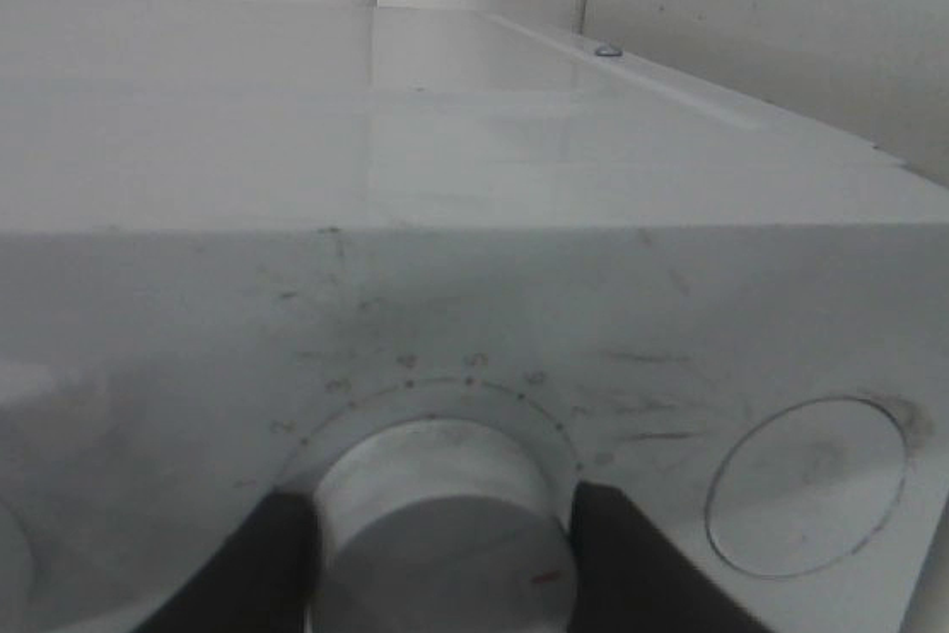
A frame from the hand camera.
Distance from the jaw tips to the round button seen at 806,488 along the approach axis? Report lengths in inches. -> ~0.9 inches
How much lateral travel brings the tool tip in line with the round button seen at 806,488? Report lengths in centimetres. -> 6.3 centimetres to the right
